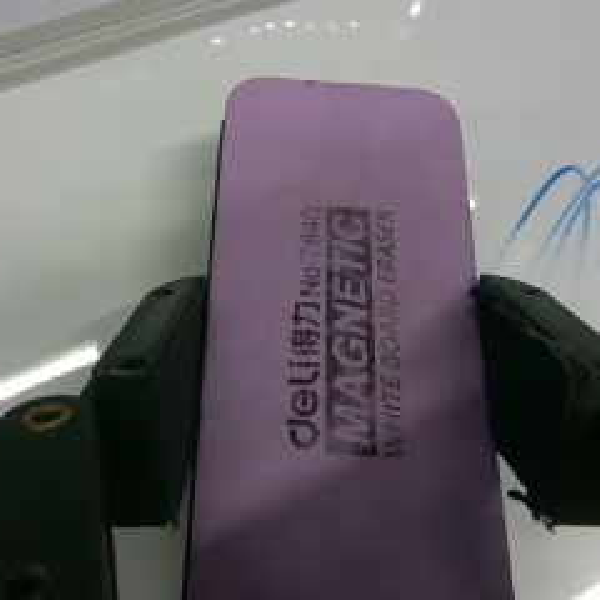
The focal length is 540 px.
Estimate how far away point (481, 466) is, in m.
0.083
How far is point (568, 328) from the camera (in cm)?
7.7
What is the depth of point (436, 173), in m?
0.100
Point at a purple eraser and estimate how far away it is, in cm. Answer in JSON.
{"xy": [351, 503], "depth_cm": 7.9}
